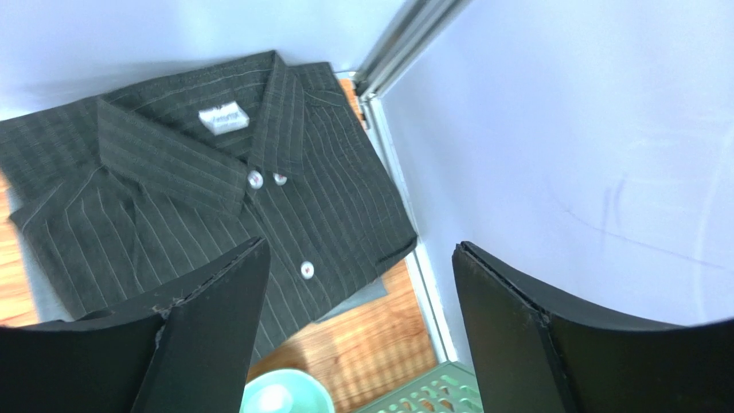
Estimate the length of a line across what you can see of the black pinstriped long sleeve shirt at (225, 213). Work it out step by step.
Actual size ≈ 28.8 cm
Opposite edges: (40, 265), (384, 169)
Size in the image = √((384 - 40)² + (265 - 169)²) = 357 px
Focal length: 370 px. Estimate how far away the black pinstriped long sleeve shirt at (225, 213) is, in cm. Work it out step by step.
Distance = focal length · actual size / size in the image = 370 · 28.8 / 357 = 29.8 cm
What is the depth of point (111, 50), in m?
0.261
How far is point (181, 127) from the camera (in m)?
0.300
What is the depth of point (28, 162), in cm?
27.1
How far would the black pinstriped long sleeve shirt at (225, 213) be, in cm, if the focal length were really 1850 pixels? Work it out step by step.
Distance = focal length · actual size / size in the image = 1850 · 28.8 / 357 = 149.2 cm
